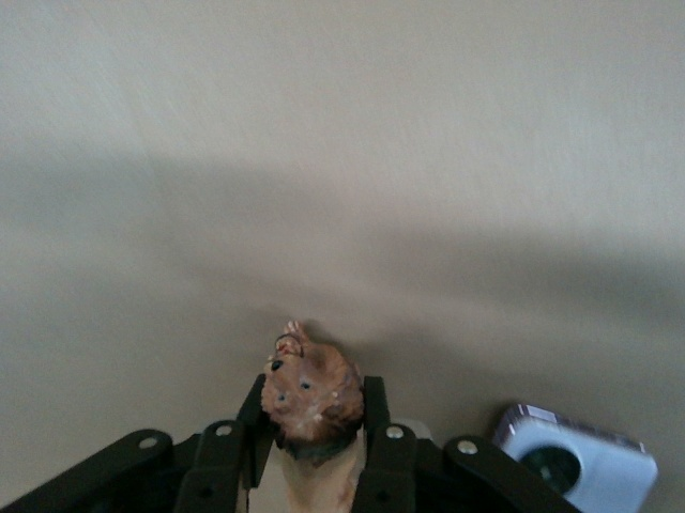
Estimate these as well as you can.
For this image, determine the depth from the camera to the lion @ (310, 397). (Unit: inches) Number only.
4.9
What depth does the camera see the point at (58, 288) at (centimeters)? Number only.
18.4
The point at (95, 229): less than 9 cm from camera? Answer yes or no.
No
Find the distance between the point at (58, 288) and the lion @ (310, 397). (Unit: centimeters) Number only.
13.6
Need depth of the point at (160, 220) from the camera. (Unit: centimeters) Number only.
17.7
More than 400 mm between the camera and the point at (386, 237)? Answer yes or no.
No
